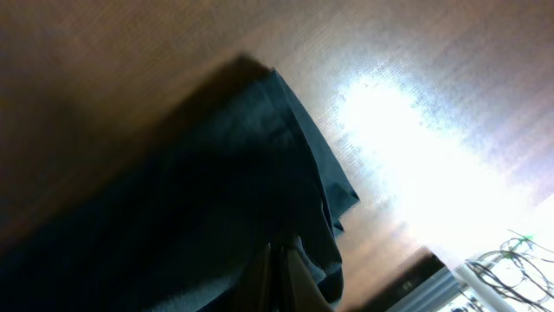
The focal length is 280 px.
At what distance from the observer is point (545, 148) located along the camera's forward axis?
308 mm

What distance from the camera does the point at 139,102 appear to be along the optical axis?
0.185 m

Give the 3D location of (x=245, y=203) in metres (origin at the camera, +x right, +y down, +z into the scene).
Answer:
(-0.023, 0.038, 0.223)

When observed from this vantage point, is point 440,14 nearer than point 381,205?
Yes

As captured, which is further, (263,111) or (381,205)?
(381,205)

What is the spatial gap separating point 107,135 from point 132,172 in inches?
1.20

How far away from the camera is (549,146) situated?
30.8cm

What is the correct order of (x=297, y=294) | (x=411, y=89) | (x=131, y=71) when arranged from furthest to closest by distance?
1. (x=411, y=89)
2. (x=131, y=71)
3. (x=297, y=294)

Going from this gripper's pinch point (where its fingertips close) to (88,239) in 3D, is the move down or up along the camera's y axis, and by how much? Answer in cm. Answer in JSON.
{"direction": "down", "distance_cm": 2.9}

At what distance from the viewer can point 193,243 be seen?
0.713 feet

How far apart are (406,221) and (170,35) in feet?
0.924

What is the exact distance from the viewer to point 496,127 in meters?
0.276

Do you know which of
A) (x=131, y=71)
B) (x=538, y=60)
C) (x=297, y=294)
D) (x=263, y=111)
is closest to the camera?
(x=297, y=294)

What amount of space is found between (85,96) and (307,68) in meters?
0.148

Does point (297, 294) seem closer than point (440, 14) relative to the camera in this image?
Yes

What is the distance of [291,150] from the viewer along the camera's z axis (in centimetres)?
22.1

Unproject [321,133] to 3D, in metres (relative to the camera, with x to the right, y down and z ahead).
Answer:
(0.038, -0.018, 0.228)

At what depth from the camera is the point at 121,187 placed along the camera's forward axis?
0.204 metres

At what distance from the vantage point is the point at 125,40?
16.8 cm

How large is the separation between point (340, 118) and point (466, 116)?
0.426ft

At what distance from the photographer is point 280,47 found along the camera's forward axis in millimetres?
193

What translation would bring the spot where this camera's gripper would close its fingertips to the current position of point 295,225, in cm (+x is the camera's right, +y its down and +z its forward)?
(1.7, 2.1, 12.7)

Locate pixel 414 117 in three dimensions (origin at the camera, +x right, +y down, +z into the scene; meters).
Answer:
(0.123, -0.033, 0.245)

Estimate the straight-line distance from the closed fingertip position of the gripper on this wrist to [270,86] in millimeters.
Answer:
133

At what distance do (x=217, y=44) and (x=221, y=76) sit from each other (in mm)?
20

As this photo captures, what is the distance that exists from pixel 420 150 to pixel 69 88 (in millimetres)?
281

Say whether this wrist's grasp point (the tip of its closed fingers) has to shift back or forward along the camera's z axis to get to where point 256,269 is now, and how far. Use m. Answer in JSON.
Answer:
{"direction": "back", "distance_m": 0.023}
